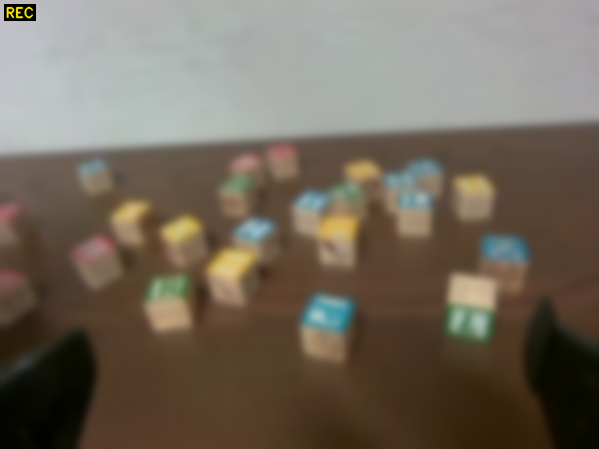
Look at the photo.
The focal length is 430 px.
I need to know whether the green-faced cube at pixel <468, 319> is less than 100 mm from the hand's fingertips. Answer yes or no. no
